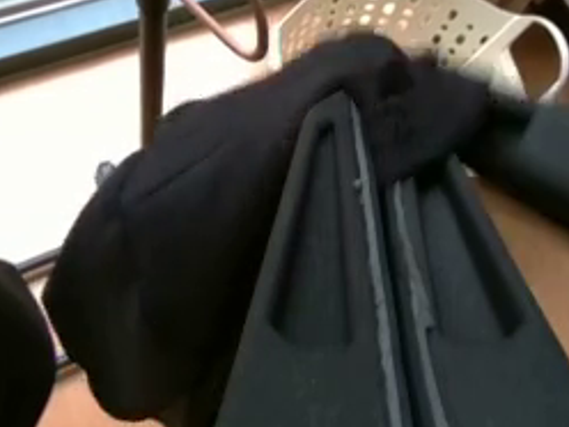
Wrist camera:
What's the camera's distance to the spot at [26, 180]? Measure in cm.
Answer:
128.5 centimeters or so.
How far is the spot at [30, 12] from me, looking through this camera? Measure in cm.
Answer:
The camera is 135.8 centimeters from the spot at [30, 12].
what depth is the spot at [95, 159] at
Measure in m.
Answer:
About 1.319 meters from the camera.
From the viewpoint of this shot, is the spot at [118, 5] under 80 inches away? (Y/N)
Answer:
Y
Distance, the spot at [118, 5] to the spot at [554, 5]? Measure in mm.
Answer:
Roughly 909 millimeters.
